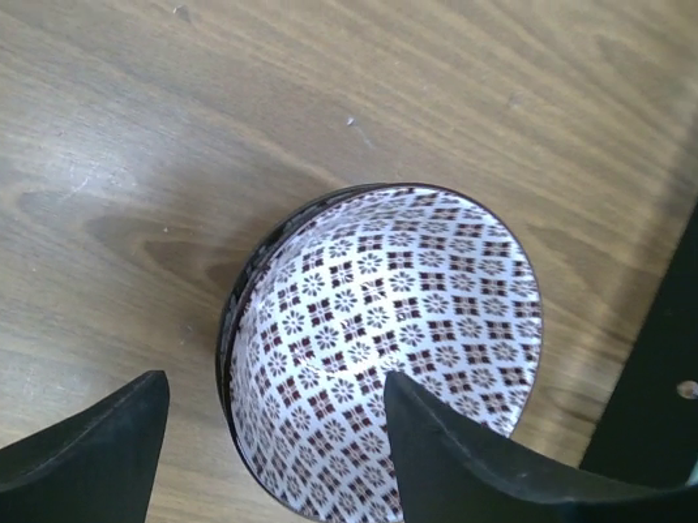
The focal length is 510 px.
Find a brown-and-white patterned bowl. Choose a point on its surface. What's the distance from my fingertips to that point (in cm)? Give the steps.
Where the fingertips would meet: pixel (275, 383), depth ≈ 14.9 cm
Brown-and-white patterned bowl: pixel (381, 279), depth ≈ 21.0 cm
Forward = object depth - fingertip depth = 21.0 - 14.9 = 6.1 cm
Right of the fingertips ≈ 4.1 cm
Down from the fingertips ≈ -3.5 cm
Total distance = √(forward² + right² + down²) = √(6.1² + 4.1² + (-3.5)²) = 8.1 cm
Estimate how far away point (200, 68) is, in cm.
20.0
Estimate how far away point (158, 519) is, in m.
0.23
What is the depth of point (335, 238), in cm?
19.4
